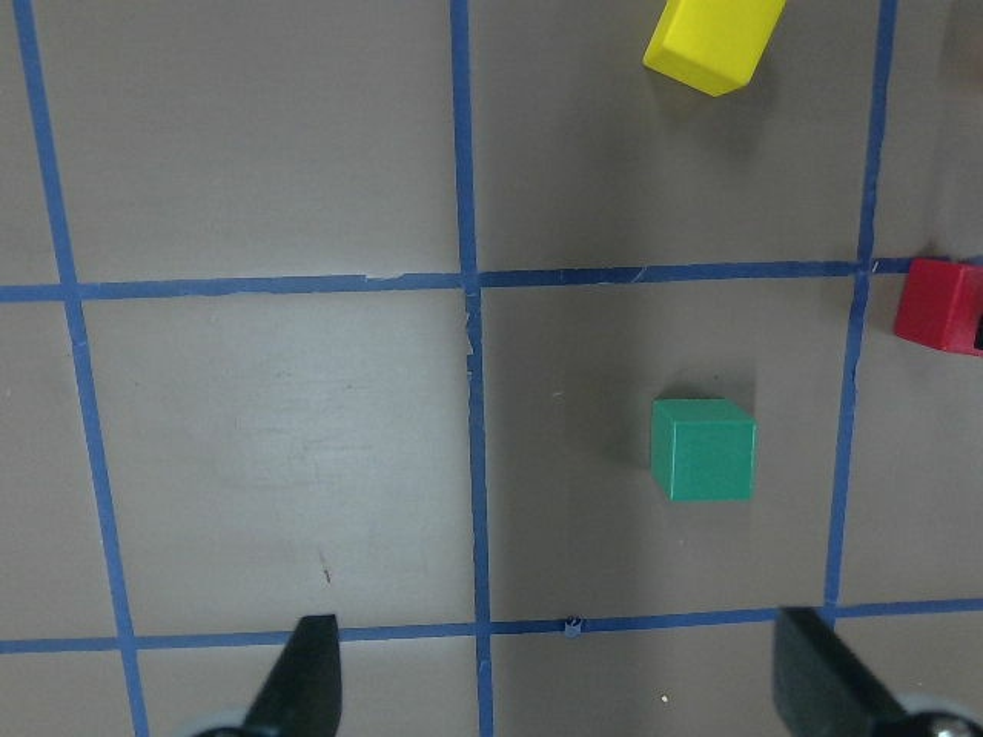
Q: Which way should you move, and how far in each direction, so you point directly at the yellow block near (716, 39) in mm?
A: Right 98 mm, up 202 mm
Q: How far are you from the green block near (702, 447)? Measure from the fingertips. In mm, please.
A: 274 mm
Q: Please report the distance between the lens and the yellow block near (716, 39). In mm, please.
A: 360 mm
